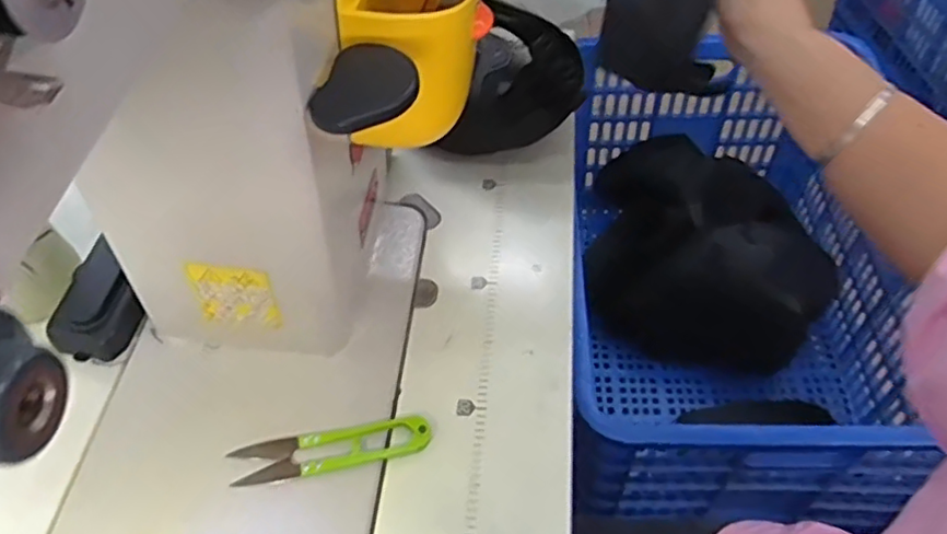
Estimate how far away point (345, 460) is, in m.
0.42
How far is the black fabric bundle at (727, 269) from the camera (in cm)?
99.1
